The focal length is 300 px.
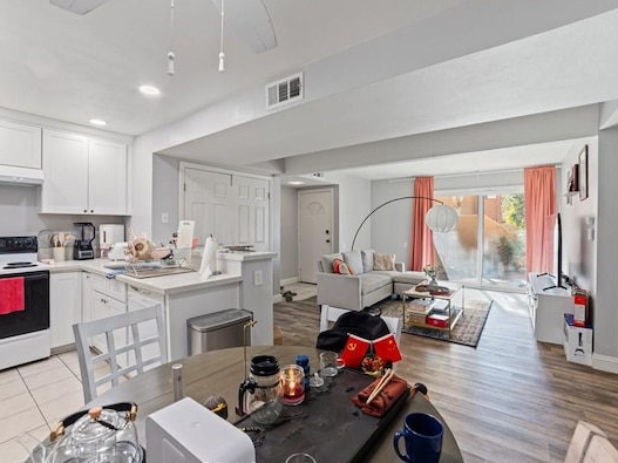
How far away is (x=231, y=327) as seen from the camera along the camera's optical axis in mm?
2283

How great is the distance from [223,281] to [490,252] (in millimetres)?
5870

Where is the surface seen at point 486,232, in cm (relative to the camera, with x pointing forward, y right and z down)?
(635, 365, 2)

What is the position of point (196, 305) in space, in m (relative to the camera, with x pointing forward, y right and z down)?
(2.29, -0.86, 0.56)

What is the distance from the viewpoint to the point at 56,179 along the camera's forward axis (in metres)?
3.26

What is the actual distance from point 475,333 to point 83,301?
4.50 meters

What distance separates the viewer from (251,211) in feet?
15.9

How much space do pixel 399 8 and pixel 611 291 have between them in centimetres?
304

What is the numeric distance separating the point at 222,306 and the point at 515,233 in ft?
19.6

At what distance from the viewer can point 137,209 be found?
378cm

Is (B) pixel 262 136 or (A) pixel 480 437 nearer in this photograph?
(A) pixel 480 437

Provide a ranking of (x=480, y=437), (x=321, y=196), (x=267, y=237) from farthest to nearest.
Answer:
1. (x=321, y=196)
2. (x=267, y=237)
3. (x=480, y=437)

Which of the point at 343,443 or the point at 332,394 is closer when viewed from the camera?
the point at 343,443

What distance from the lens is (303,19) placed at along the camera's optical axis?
5.52ft

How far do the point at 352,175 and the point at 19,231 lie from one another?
5.65 metres

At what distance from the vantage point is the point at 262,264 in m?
2.74

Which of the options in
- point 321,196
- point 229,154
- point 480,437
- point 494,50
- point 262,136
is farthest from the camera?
point 321,196

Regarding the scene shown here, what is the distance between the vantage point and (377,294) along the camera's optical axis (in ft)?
16.1

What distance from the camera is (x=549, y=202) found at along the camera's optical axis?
542 cm

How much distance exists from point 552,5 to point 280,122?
1771mm

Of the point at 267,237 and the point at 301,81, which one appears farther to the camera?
the point at 267,237

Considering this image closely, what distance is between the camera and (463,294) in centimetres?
545

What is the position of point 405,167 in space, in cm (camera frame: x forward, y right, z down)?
(578, 181, -122)
